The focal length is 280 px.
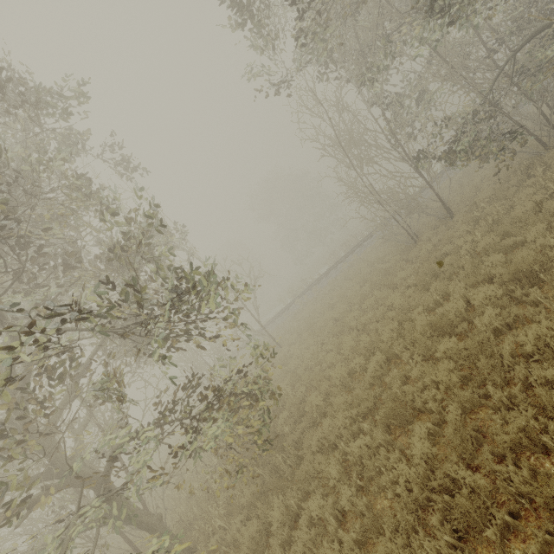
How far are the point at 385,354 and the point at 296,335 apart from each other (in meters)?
9.29

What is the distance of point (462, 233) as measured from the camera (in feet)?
35.0

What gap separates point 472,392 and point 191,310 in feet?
17.0

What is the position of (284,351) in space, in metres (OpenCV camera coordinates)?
(0.43, 4.33, 16.19)

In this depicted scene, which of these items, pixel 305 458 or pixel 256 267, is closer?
pixel 305 458

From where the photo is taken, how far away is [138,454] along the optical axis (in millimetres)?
6117

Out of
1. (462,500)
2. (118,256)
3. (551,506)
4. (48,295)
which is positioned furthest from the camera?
(48,295)

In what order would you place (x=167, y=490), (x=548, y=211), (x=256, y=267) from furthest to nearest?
(x=256, y=267) → (x=167, y=490) → (x=548, y=211)

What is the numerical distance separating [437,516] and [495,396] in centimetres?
210

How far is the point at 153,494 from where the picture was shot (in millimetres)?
13547

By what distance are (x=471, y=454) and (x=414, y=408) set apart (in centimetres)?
161

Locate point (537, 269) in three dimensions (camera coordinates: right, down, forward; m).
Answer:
(5.45, -0.15, 5.81)

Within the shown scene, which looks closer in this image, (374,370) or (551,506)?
(551,506)

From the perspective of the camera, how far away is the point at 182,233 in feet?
40.2

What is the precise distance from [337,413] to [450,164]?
9695mm

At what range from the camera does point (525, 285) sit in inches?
245

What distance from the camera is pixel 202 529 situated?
7484mm

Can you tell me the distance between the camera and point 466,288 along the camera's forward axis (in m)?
7.95

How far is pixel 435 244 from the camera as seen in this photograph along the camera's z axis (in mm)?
12523

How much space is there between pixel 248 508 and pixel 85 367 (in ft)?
19.3

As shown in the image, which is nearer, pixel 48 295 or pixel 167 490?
pixel 48 295

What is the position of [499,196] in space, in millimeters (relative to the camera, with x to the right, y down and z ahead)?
(8585, -3130, 10711)

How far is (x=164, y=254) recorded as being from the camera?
5.04m
